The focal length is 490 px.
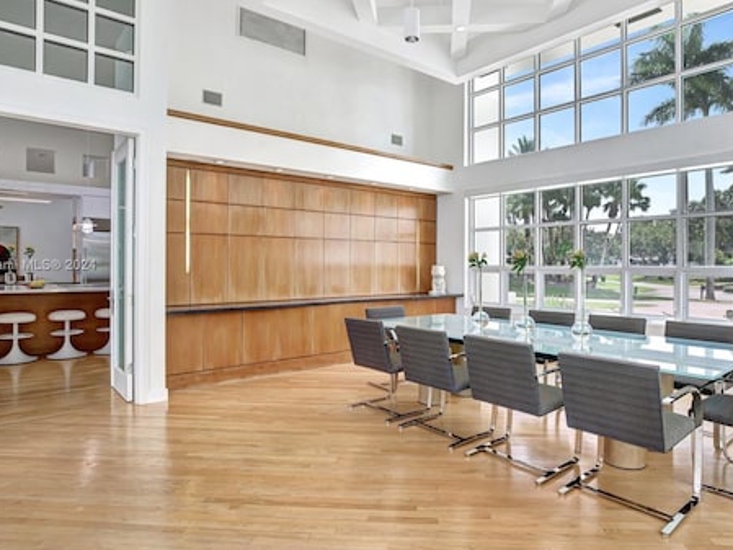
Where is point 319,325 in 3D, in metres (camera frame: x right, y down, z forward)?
(-0.64, 0.71, 7.12)

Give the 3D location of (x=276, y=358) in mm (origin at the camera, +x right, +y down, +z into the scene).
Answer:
(-1155, 1095, 6686)

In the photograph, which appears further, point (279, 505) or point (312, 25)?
point (312, 25)

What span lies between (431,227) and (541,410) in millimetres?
6141

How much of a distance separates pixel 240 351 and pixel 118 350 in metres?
1.33

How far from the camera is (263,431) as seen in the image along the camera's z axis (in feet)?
14.3

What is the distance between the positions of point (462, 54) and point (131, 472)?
6.20 metres

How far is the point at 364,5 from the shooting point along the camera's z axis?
540cm

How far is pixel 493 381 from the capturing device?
11.2 feet

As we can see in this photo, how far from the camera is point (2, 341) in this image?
7431 millimetres

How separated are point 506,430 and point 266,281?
13.8 ft

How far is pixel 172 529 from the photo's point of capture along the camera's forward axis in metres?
2.76

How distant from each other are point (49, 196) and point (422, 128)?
6.84 meters

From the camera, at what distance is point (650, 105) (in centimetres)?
621

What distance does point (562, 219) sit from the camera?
7.27m

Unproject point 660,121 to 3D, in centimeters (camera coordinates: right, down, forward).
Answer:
(385, -201, 610)

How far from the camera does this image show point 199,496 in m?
3.14

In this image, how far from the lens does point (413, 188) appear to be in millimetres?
8355

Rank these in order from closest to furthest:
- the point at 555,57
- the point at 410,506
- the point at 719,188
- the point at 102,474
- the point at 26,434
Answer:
1. the point at 410,506
2. the point at 102,474
3. the point at 26,434
4. the point at 719,188
5. the point at 555,57

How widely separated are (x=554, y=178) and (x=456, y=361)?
3686 millimetres

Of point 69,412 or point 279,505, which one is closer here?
point 279,505

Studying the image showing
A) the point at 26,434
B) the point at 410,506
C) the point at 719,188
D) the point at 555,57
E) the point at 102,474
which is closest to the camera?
the point at 410,506

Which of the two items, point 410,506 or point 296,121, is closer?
point 410,506
